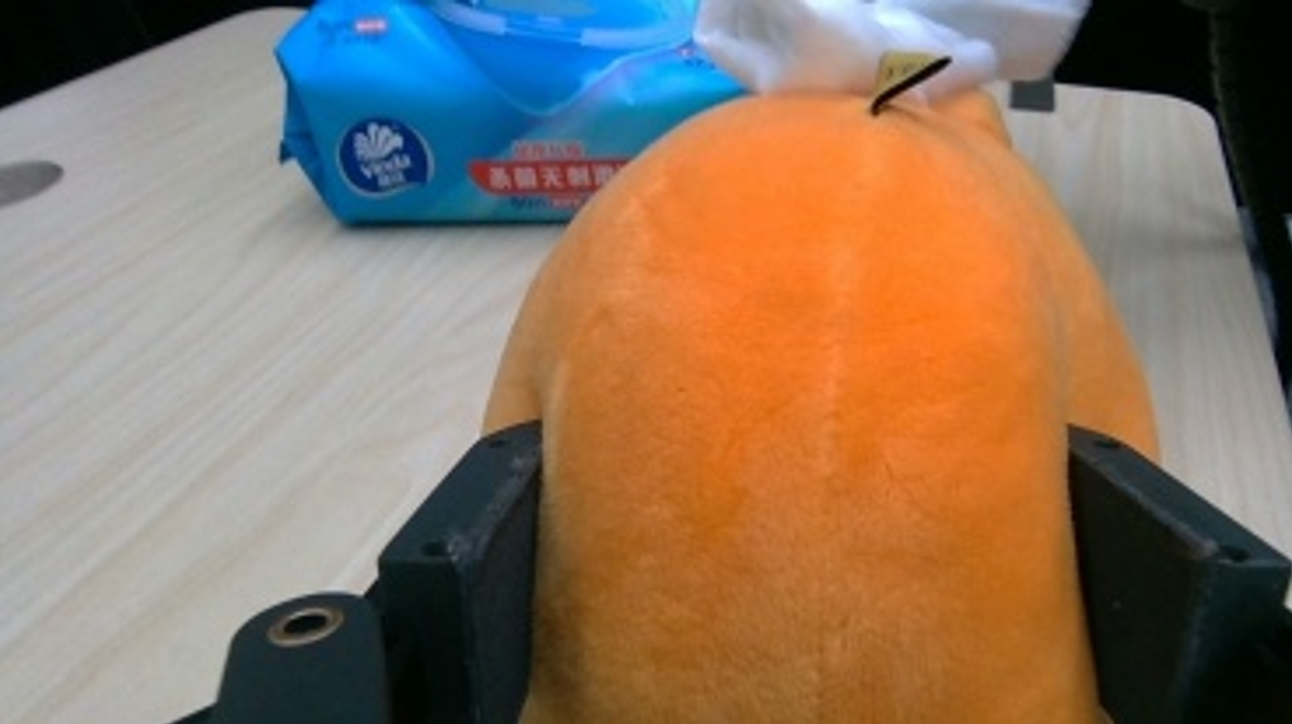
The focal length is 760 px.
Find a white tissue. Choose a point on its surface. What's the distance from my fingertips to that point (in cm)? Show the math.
Where the fingertips would meet: at (789, 470), depth ≈ 11.4 cm
White tissue: at (793, 43), depth ≈ 11.9 cm
Ahead = object depth - fingertip depth = 11.9 - 11.4 = 0.5 cm
Right of the fingertips ≈ 0.1 cm
Down from the fingertips ≈ -6.7 cm
Straight-line distance = √(ahead² + right² + down²) = √(0.5² + 0.1² + (-6.7)²) = 6.7 cm
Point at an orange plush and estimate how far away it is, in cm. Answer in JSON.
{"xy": [821, 341], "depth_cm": 7.7}
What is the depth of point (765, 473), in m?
0.074
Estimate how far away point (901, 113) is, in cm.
9.6
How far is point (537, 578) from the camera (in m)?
0.082
